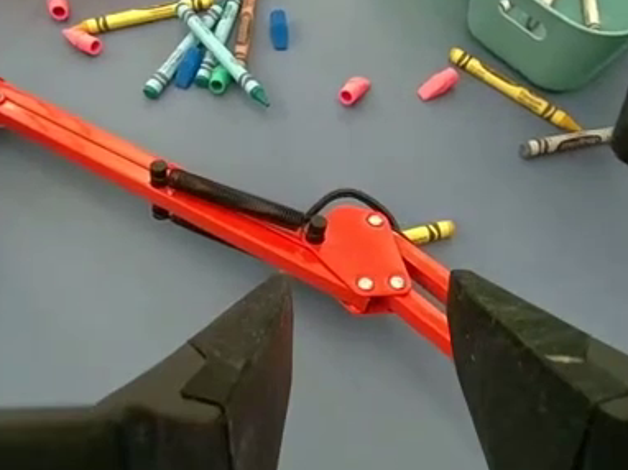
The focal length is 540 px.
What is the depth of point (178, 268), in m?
0.264
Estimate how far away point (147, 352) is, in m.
0.245
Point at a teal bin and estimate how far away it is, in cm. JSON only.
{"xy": [558, 51], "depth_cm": 29.8}
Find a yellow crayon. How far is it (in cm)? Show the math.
Location: (551, 114)
Endpoints: (449, 52), (579, 130)
Apparent size = √((579 - 449)² + (130 - 52)²) = 152 px
True size ≈ 9.0 cm
Distance from the camera = focal length · true size / apparent size = 540 · 9.0 / 152 = 32.0 cm
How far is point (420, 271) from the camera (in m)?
0.238
